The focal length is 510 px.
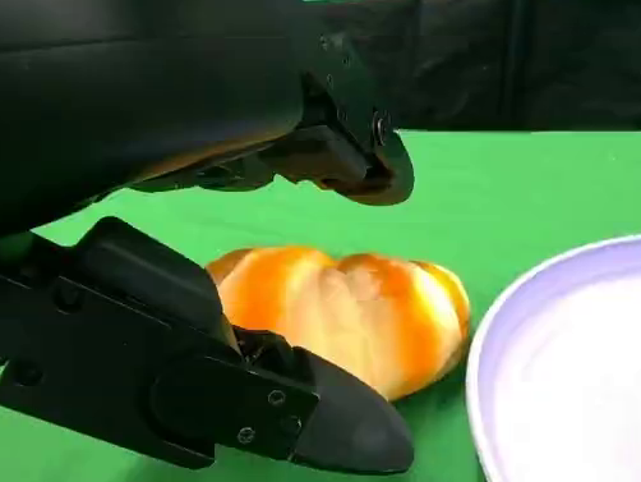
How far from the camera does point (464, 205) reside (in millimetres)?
304

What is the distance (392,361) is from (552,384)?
5.6 cm

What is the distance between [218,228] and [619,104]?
59.9 cm

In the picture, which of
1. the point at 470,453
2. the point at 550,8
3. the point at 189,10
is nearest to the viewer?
the point at 189,10

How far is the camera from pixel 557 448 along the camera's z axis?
0.144m

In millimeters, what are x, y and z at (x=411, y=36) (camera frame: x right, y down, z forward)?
(122, -274, 686)

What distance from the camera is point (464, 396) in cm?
16.7

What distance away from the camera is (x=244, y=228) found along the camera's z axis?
30.5 centimetres

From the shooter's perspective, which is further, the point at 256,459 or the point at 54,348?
the point at 256,459

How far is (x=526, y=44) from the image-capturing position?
2.162 feet

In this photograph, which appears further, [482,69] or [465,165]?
[482,69]

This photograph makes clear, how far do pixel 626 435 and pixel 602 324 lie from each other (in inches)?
1.82

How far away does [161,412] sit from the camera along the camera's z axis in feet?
0.278

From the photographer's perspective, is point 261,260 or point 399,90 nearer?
point 261,260

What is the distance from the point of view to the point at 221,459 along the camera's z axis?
6.05 inches

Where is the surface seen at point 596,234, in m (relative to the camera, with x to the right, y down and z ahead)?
(0.141, -0.003, 0.257)

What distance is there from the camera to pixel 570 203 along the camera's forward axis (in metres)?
0.292

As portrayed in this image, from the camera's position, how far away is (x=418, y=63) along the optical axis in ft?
2.290

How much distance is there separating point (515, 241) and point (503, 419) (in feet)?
0.434

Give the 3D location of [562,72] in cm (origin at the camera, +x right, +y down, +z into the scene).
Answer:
(31.4, -22.0, 66.5)

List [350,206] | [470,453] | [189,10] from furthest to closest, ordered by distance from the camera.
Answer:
[350,206], [470,453], [189,10]

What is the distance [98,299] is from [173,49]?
4.0 centimetres

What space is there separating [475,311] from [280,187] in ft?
0.631
